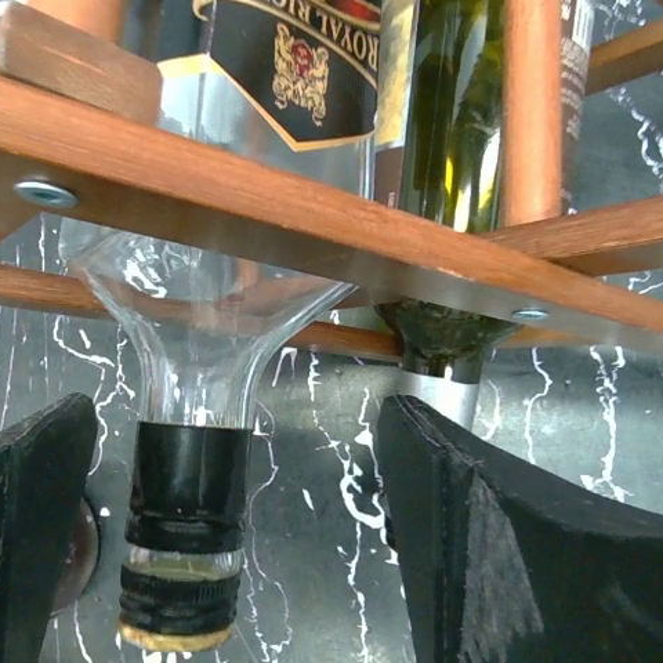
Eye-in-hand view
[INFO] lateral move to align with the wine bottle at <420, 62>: 5.3 cm right
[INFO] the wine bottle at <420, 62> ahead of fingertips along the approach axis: 9.0 cm
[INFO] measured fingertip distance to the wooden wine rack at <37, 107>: 9.4 cm
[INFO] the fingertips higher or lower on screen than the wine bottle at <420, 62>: lower
